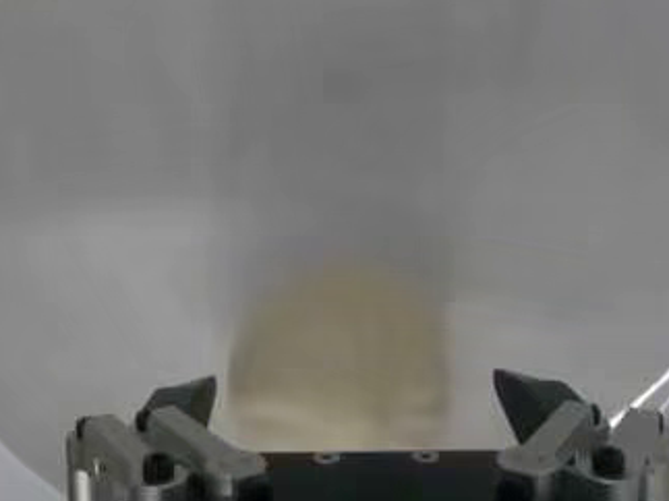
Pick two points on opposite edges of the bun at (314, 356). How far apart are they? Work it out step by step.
True size ≈ 8.2 cm
Edges: (230, 356), (446, 356)
Size in pixels = 446 - 230 = 216 px
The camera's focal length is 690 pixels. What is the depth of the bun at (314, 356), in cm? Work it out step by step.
Distance = focal length · true size / size in pixels = 690 · 8.2 / 216 = 26.2 cm
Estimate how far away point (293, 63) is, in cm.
24.3
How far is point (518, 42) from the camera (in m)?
0.246
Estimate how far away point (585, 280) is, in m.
0.262
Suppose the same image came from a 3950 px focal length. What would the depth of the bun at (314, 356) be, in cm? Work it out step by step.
Distance = focal length · true size / size in pixels = 3950 · 8.2 / 216 = 150.0 cm
